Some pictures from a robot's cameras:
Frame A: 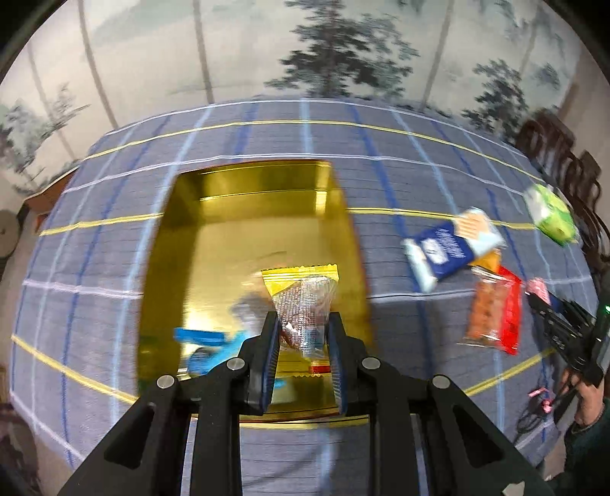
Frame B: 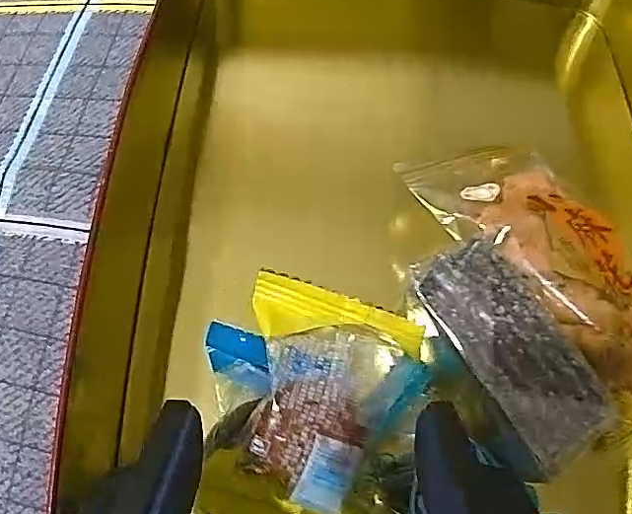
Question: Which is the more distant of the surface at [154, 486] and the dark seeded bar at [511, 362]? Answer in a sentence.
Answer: Between the surface at [154, 486] and the dark seeded bar at [511, 362], the one lying at greater depth is the dark seeded bar at [511, 362].

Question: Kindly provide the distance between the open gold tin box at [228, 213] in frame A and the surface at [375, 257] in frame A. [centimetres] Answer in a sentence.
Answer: The segment joining the open gold tin box at [228, 213] in frame A and the surface at [375, 257] in frame A has a length of 17.1 cm.

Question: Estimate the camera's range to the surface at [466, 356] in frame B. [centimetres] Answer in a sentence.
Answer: Looking through the camera, the surface at [466, 356] in frame B is about 13.7 cm away.

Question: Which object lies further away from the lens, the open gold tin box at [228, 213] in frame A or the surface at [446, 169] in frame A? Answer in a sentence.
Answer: Out of the open gold tin box at [228, 213] in frame A and the surface at [446, 169] in frame A, the one further from the camera is the surface at [446, 169] in frame A.

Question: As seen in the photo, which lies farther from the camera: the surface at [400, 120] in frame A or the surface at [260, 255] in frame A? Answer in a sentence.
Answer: Measured from the camera, the farther of the surface at [400, 120] in frame A and the surface at [260, 255] in frame A is the surface at [400, 120] in frame A.

